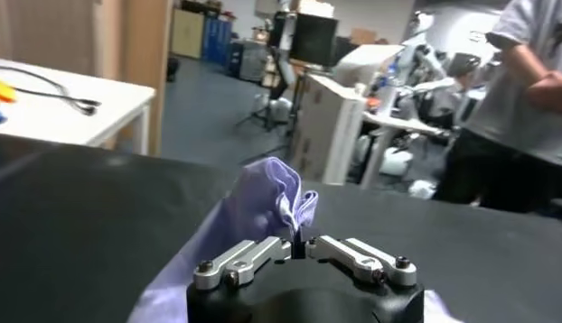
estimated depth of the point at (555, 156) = 1.025 m
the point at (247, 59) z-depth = 6.057 m
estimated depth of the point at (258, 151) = 2.887 m
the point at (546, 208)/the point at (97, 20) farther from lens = the point at (97, 20)
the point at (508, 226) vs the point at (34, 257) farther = the point at (508, 226)
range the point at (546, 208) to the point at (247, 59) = 5.688 m
